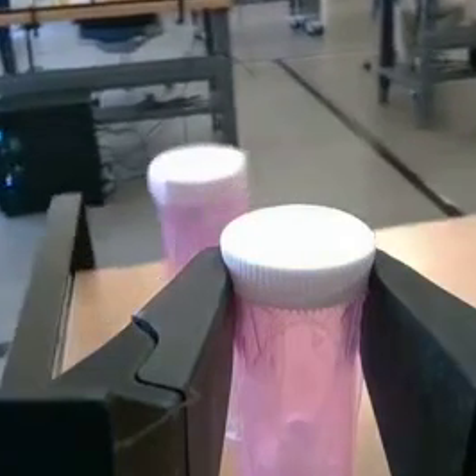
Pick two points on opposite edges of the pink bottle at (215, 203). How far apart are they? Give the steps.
Physical span ≈ 2.4 cm
Edges: (160, 215), (248, 197)
Span in the image = √((248 − 160)² + (215 − 197)²) = 90 px
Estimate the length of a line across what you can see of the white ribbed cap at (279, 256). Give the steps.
Physical span ≈ 2.5 cm
Edges: (222, 256), (373, 256)
Span in the image = 373 − 222 = 151 px
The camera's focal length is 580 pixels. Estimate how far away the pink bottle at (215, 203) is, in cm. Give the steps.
Depth = focal length × physical span / span in the image = 580 × 2.4 / 90 = 15.5 cm
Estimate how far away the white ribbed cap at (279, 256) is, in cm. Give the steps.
Depth = focal length × physical span / span in the image = 580 × 2.5 / 151 = 9.6 cm
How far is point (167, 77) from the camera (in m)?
2.704
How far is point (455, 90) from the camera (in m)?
3.665
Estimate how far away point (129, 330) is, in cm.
7.2
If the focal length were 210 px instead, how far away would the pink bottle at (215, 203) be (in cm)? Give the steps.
Depth = focal length × physical span / span in the image = 210 × 2.4 / 90 = 5.6 cm
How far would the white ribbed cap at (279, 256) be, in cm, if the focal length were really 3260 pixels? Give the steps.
Depth = focal length × physical span / span in the image = 3260 × 2.5 / 151 = 54.0 cm
